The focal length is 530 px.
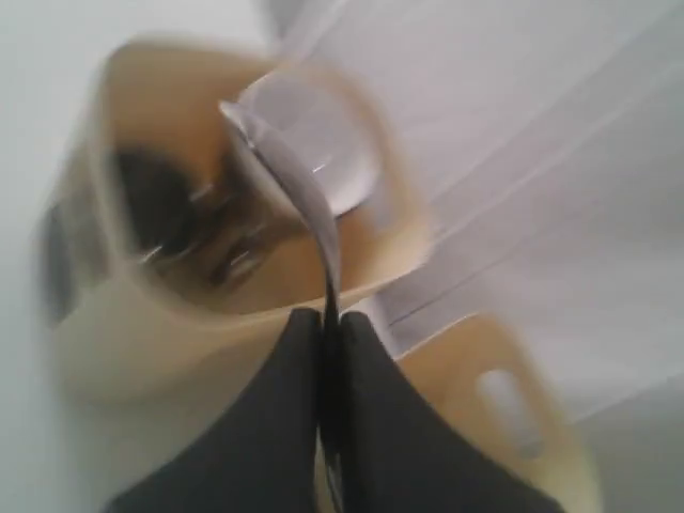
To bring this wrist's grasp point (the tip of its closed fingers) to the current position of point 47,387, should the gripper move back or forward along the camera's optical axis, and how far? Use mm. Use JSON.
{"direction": "forward", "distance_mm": 228}

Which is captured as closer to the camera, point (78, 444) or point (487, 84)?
point (78, 444)

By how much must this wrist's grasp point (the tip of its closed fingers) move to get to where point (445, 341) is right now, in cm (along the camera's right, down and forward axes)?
(8.4, 5.5, 31.6)

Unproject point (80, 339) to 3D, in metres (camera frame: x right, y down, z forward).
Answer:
(-0.153, 0.062, 0.312)

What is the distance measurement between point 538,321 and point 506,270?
5.6cm

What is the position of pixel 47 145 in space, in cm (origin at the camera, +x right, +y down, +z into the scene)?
(-24.0, -7.2, 43.5)

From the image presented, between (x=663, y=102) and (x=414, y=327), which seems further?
(x=414, y=327)

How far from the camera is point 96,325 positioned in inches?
11.43

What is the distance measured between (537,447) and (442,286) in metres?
0.202

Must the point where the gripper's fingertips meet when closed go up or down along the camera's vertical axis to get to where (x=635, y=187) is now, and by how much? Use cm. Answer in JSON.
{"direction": "up", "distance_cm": 7.2}

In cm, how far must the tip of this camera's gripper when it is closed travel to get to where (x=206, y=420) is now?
30.9

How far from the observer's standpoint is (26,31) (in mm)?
484

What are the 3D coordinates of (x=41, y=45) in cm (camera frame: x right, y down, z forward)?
(-27.4, -17.3, 48.6)

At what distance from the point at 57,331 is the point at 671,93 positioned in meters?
0.480

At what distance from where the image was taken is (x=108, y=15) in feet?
1.828

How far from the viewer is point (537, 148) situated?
0.494 metres

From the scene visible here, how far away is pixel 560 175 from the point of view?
481 millimetres

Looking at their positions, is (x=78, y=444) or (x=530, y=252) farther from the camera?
(x=530, y=252)

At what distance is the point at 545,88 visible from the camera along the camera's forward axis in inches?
19.06

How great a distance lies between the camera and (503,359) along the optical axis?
427 millimetres

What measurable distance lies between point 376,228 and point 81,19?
1.207 feet

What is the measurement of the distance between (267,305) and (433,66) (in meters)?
0.307

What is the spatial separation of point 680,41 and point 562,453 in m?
0.326

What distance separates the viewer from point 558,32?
1.548 feet

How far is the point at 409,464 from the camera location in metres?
0.065
